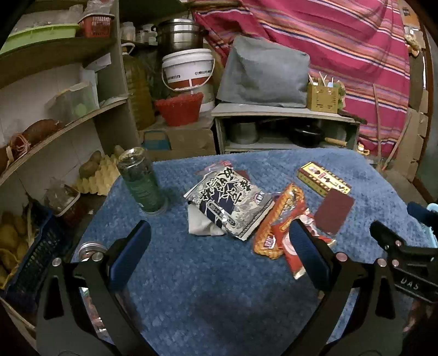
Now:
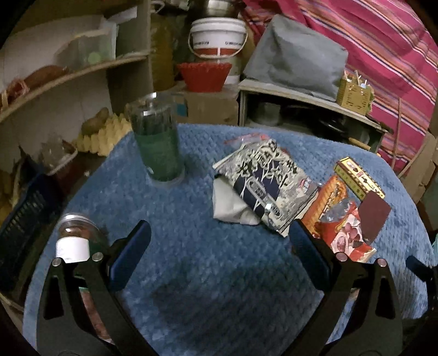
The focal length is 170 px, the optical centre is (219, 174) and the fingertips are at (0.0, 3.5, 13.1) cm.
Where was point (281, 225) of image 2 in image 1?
[238, 232]
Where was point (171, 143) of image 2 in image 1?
[151, 183]
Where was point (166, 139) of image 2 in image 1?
[146, 182]
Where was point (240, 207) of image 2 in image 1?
[206, 223]
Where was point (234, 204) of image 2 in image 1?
[202, 222]
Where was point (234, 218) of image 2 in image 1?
[204, 232]
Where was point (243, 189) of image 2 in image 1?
[206, 209]
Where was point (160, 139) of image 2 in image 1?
[142, 182]
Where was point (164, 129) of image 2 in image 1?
[144, 174]
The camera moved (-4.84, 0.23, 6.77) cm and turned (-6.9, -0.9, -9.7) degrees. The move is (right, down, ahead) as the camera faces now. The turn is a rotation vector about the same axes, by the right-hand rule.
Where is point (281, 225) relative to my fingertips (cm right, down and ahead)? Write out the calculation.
Match in image 1: (238, 232)
Lens distortion: too large to triangulate
Depth by eye ≈ 17.2 cm
Right of the camera ≈ 6.8 cm
Down from the camera ≈ 5.6 cm
Offset = (right, down, depth) - fingertips = (6.8, 5.6, 17.2) - (0.0, 3.5, 13.1) = (6.8, 2.1, 4.1) cm
Is that point where the fingertips would close? no
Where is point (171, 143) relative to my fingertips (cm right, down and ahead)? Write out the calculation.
Match in image 1: (151, 183)
Lens distortion: too large to triangulate
Depth by eye ≈ 19.9 cm
Right of the camera ≈ -5.8 cm
Down from the camera ≈ -3.9 cm
Offset = (right, down, depth) - fingertips = (-5.8, -3.9, 19.9) - (0.0, 3.5, 13.1) = (-5.8, -7.4, 6.8) cm
Is that point where the fingertips would close? no
